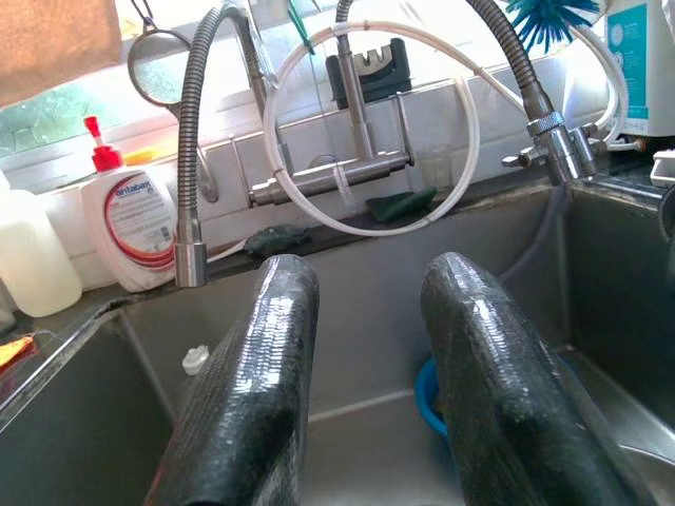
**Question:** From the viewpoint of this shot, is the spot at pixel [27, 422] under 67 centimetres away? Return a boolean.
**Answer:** true

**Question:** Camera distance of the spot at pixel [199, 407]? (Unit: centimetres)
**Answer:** 5.8 centimetres

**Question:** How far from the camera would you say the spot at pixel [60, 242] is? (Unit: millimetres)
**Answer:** 484 millimetres

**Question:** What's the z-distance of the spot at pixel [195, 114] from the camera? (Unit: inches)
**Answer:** 12.3 inches

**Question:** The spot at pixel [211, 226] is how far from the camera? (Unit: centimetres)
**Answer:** 49.8 centimetres

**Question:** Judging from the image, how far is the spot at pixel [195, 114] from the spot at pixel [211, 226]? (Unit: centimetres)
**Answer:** 20.6 centimetres

